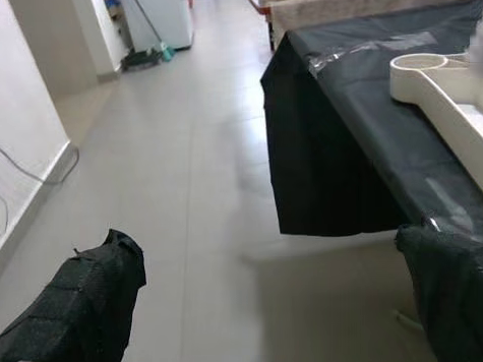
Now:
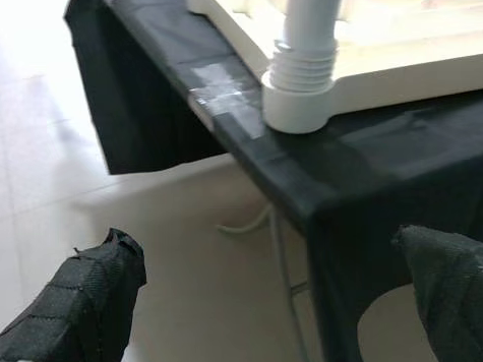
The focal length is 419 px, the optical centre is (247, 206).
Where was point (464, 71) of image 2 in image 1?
out of view
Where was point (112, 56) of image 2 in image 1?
[304, 120]
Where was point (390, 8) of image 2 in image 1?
out of view
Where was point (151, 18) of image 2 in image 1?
[363, 98]
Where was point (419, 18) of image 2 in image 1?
out of view
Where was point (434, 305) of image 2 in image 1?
on the gripper
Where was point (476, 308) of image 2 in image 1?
on the gripper
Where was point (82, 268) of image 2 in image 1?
on the gripper
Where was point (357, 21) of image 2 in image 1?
out of view
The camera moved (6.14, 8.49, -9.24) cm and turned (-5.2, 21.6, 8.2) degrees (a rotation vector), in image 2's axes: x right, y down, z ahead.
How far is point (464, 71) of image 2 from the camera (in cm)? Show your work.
Same point in image 1: out of view, so can't triangulate
Depth by eye ≈ 36.5 cm
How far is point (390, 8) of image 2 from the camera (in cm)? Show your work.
Same point in image 1: out of view, so can't triangulate
Depth by eye ≈ 51.3 cm
